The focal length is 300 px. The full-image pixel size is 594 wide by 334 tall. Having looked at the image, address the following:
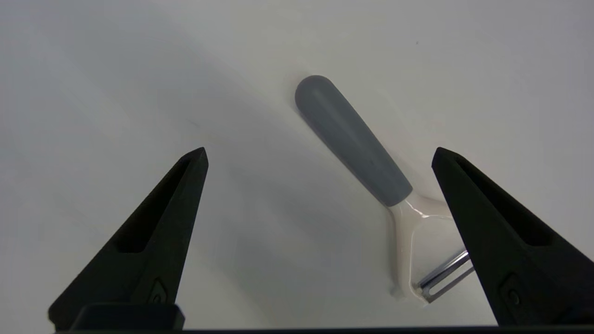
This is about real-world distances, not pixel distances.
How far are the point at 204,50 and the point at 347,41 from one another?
0.091 m

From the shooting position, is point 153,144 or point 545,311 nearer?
point 545,311

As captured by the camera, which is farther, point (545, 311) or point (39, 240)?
point (39, 240)

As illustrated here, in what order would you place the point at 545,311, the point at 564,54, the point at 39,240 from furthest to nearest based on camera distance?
the point at 39,240 → the point at 564,54 → the point at 545,311

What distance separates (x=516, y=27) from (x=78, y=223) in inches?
11.93

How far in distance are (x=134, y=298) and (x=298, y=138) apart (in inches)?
5.37

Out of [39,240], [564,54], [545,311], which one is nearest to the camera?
[545,311]

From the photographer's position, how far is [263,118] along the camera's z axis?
0.188 meters

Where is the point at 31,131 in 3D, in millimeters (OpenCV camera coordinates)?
(-183, -27, 201)

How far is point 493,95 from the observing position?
17.7 cm

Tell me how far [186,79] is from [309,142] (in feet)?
0.293

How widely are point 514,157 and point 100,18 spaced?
0.277 meters

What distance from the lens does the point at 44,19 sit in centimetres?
20.0

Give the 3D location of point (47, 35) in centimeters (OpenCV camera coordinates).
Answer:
(-17.1, -9.2, 20.0)

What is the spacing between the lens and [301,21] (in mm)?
186

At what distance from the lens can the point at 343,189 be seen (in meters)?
0.184

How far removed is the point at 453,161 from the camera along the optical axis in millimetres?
106

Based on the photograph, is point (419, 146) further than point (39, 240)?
No

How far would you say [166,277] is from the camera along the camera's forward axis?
0.079 meters

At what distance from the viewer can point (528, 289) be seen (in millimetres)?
70

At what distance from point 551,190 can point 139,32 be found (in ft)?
0.899

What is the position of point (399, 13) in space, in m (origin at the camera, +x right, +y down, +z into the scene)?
(0.060, -0.096, 0.182)

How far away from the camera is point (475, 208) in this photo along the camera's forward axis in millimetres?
91
